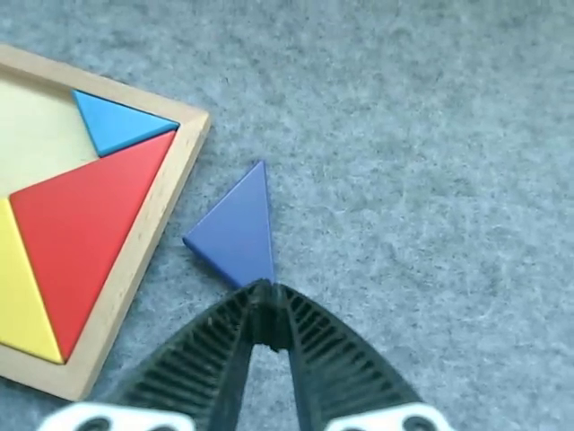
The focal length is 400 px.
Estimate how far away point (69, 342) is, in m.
0.143
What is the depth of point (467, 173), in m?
0.184
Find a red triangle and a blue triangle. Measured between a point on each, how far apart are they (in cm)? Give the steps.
Red triangle: at (74, 215), depth ≈ 15.5 cm
Blue triangle: at (231, 237), depth ≈ 15.6 cm
Difference across the image ≈ 6.0 cm
Depth difference = 15.6 − 15.5 = 0.1 cm
Distance = √(difference across the image² + depth difference²) = √(6.0² + 0.1²) = 6.0 cm
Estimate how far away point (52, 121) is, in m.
0.174
